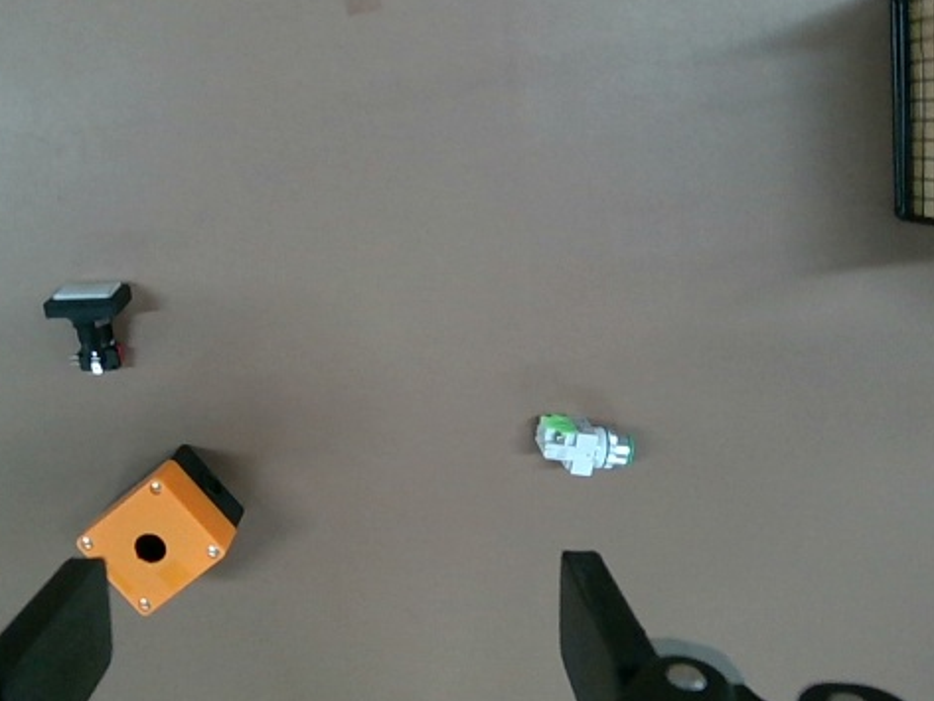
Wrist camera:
<question>The gripper must shift which way to line up with the orange box at (168,530), left or right?</question>
<answer>left</answer>
<question>How far forward, along the gripper's axis, is the orange box at (168,530) from the tips of the jaws, in millimeters?</question>
<answer>about 335 millimetres</answer>
